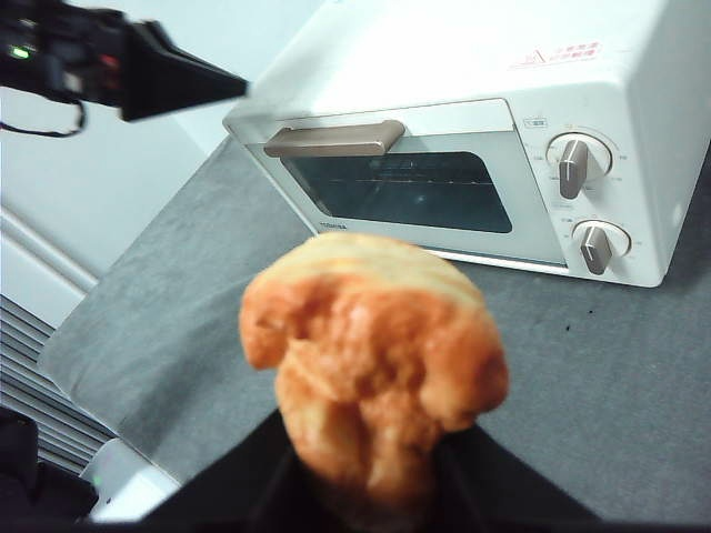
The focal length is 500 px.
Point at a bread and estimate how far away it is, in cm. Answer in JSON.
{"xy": [372, 355], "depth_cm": 7.9}
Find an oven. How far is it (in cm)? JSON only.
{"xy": [478, 167], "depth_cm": 37.2}
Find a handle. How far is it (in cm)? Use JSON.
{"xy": [334, 138], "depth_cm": 37.8}
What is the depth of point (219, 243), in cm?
74.4
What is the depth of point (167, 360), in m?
0.62
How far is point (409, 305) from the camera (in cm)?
8.2
